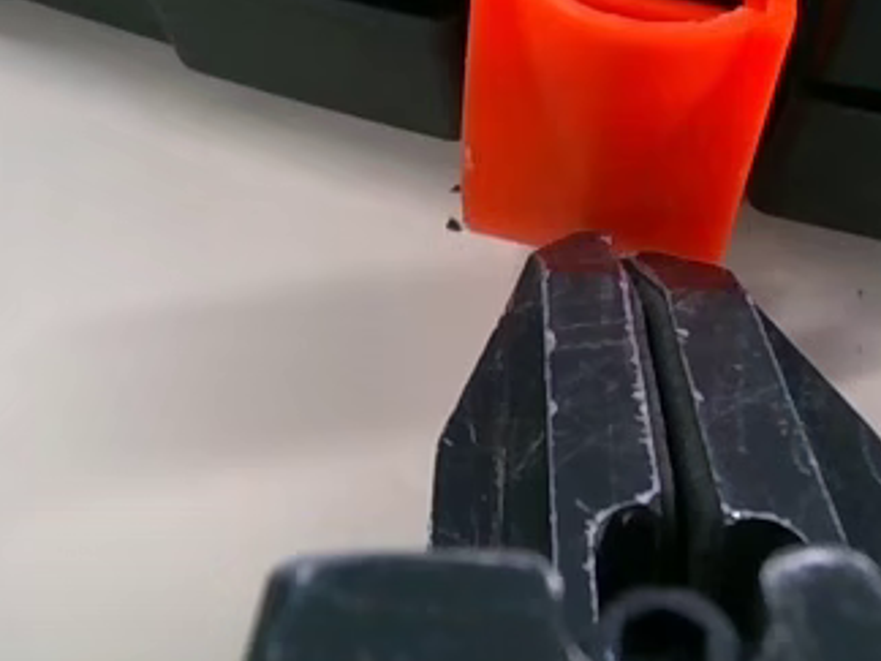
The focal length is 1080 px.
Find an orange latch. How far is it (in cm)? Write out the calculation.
Position in the image: (626, 88)
Endpoints: (466, 56), (764, 121)
Apparent size = sqrt((764 - 466)^2 + (121 - 56)^2) = 305 px
Physical size ≈ 2.8 cm
Depth = focal length * physical size / apparent size = 1080 * 2.8 / 305 = 9.9 cm
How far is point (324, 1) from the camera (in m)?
0.111
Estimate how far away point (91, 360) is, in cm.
12.0
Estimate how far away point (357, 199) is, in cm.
13.2
